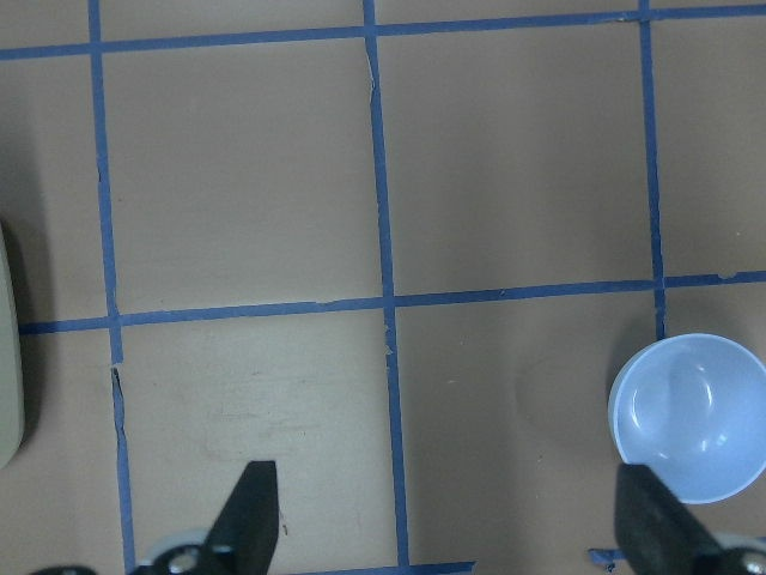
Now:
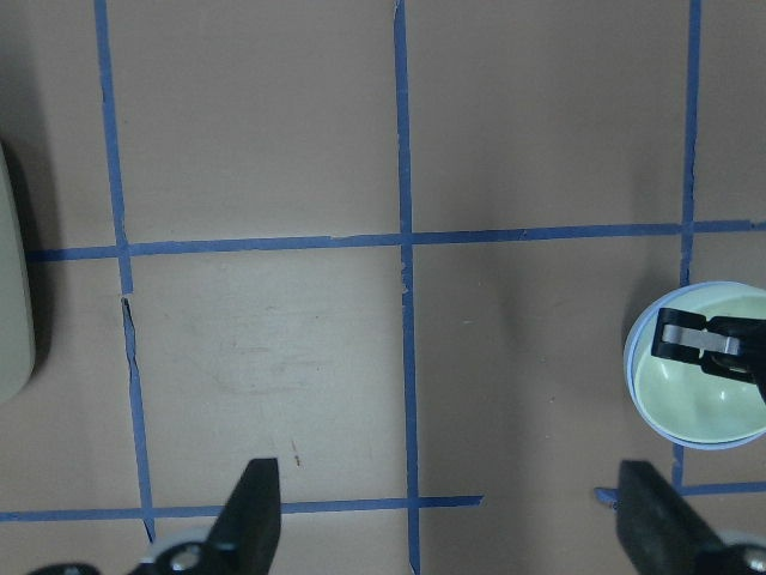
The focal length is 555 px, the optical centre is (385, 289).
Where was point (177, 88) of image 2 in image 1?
[169, 167]
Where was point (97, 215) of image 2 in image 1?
[90, 287]
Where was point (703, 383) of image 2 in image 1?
[684, 435]
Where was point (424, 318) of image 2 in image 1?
[409, 379]
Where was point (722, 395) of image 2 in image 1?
[703, 446]
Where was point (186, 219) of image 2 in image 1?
[175, 289]
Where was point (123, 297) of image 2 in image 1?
[113, 367]
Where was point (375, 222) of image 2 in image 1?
[358, 286]
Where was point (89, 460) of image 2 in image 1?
[74, 535]
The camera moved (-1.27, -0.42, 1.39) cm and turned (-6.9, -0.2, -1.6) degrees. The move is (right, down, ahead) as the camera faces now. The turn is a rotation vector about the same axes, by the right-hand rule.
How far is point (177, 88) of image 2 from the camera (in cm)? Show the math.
In image 1: (169, 167)
Lens distortion: small
With the camera's turn undone = (169, 167) rotated by (6.9, 0.2, 1.6) degrees = (168, 89)
Disparity in x = 168 - 177 = -9 px, too small to triangulate
Depth by eye: about 45.7 cm
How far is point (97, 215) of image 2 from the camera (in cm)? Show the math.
In image 1: (90, 287)
Lens distortion: small
With the camera's turn undone = (90, 287) rotated by (6.9, 0.2, 1.6) degrees = (91, 212)
Disparity in x = 91 - 97 = -6 px, too small to triangulate
Depth by eye: about 47.2 cm
